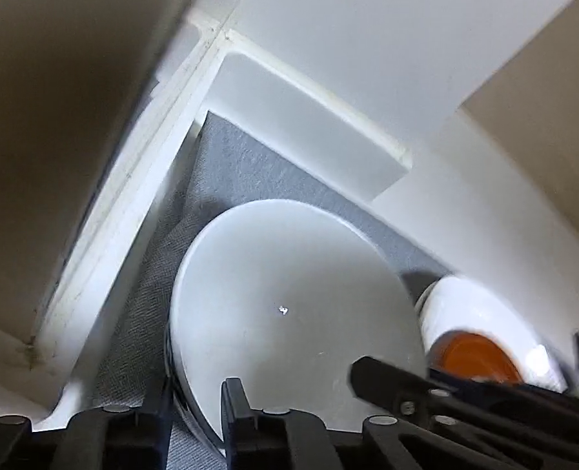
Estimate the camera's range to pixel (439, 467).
3.4 in

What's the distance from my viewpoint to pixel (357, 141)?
12.1 in

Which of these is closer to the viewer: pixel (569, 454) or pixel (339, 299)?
pixel (569, 454)

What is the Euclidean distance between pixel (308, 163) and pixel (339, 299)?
5.3 in

